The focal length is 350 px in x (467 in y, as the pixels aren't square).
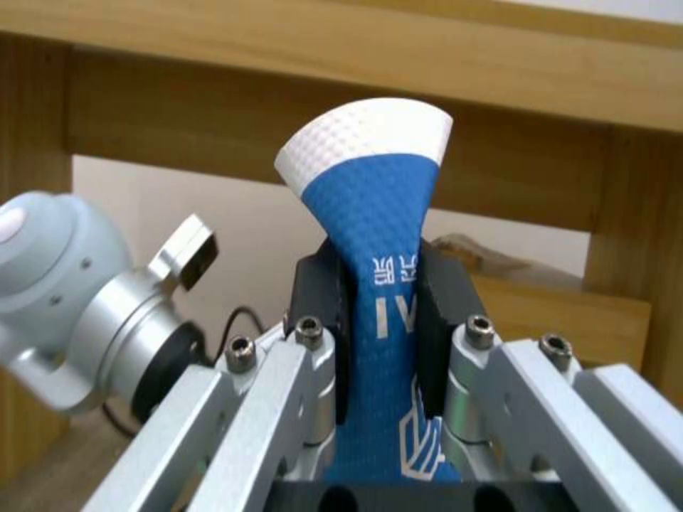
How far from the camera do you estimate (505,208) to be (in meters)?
0.83

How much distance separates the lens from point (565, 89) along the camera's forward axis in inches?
18.03

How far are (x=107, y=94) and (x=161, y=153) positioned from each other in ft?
0.49

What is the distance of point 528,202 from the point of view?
0.83 m

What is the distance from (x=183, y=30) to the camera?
0.45 m

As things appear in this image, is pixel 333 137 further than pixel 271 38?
No

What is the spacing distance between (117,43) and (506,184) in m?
0.79

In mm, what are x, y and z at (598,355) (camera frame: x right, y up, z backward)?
(455, -134, -609)

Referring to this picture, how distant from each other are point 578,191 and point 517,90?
0.51 meters

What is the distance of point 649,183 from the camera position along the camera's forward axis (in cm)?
69.6

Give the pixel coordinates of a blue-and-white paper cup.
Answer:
(378, 284)

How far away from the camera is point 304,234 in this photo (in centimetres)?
114.8

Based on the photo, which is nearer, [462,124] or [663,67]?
[663,67]

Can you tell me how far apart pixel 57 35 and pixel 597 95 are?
0.71 metres

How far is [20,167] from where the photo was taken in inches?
25.83

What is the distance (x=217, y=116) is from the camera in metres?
0.78

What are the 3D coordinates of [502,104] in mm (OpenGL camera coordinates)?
(215, 152, -461)
